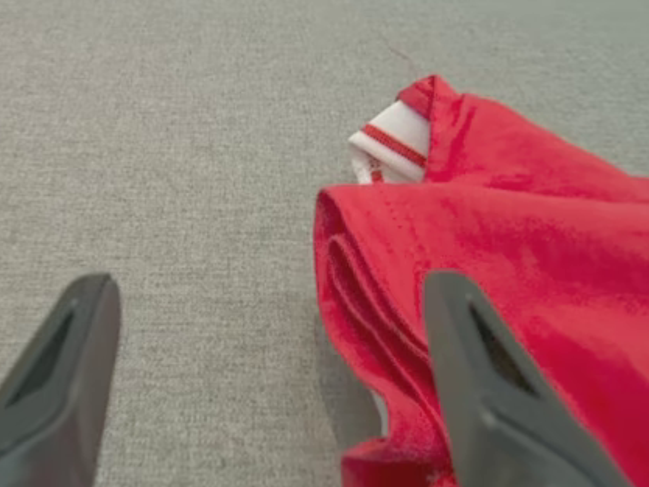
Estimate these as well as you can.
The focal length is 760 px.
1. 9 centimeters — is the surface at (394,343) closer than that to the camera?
No
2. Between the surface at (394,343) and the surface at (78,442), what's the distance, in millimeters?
83 millimeters
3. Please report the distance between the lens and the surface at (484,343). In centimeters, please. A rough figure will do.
9 centimeters
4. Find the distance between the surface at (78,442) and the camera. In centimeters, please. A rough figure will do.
8 centimeters
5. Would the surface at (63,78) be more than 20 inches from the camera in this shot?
No
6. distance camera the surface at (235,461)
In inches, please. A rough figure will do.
7 inches
